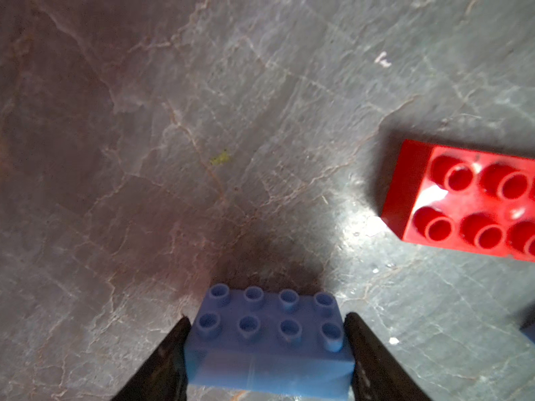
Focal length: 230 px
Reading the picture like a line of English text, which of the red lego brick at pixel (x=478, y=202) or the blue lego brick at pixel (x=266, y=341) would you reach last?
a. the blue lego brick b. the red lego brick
b
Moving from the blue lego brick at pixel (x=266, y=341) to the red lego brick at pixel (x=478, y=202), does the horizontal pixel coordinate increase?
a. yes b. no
a
